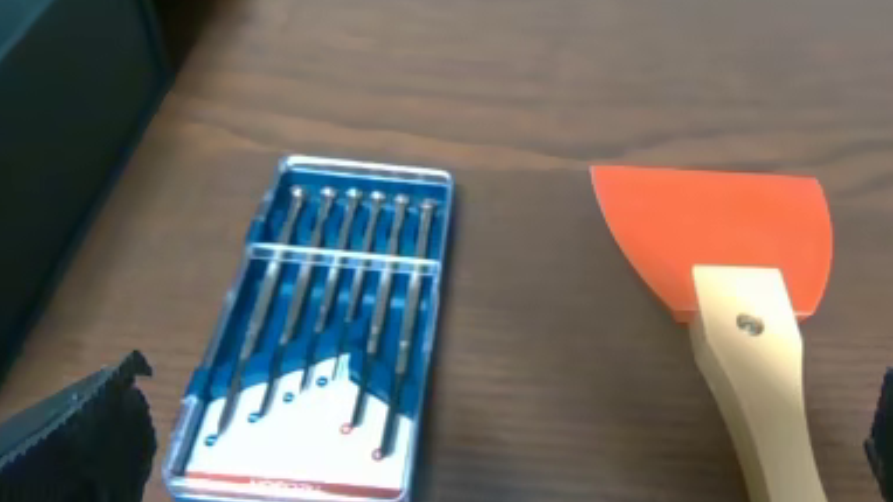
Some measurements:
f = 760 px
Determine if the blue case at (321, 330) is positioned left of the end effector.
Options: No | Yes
Yes
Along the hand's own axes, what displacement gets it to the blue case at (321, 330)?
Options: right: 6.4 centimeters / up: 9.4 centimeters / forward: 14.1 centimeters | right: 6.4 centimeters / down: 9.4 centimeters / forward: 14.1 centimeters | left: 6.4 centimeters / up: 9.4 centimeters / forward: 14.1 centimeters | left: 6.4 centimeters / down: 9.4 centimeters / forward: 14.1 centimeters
left: 6.4 centimeters / down: 9.4 centimeters / forward: 14.1 centimeters
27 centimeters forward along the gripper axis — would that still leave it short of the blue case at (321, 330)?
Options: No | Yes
No
